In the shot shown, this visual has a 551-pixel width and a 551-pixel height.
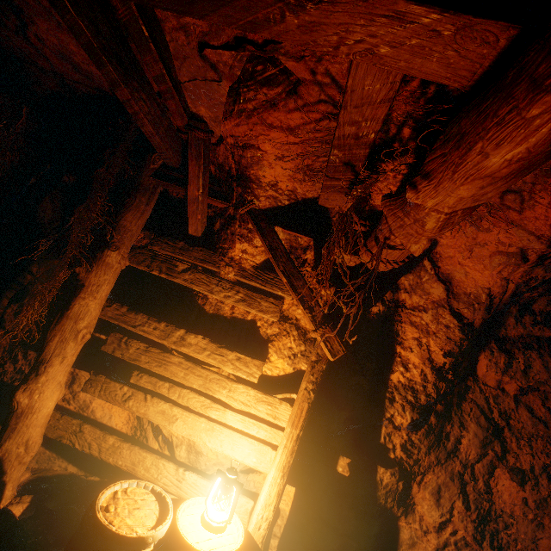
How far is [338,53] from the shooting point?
50.3 inches

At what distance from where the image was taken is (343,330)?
2869 mm

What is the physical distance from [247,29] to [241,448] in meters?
3.41

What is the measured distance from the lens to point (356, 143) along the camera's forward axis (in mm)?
1938

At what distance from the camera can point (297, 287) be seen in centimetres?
280

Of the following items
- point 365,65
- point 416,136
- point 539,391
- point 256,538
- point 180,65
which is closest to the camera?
point 365,65

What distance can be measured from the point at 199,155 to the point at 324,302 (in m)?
2.03

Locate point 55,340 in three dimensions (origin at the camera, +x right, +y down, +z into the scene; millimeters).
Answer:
(-2300, 680, 2881)

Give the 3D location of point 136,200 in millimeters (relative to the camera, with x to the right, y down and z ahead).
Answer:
(-1615, -875, 3199)

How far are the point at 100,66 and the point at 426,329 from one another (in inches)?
151

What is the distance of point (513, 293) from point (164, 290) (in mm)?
4024

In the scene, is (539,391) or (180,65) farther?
(539,391)

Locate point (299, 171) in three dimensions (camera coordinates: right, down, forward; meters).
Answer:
(0.23, -0.99, 2.62)

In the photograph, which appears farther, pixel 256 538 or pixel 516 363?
pixel 516 363

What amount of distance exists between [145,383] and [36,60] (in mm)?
3510

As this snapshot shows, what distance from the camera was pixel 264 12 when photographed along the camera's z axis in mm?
1225

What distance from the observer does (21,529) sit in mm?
2693

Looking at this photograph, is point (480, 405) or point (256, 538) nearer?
point (256, 538)

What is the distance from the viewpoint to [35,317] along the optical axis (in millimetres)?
2723

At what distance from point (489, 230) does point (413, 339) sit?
1360 mm

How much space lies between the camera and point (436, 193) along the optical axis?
1.44 metres

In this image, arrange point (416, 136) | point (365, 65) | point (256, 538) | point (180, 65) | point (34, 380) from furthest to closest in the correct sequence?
point (34, 380)
point (256, 538)
point (180, 65)
point (416, 136)
point (365, 65)

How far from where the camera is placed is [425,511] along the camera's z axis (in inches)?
125
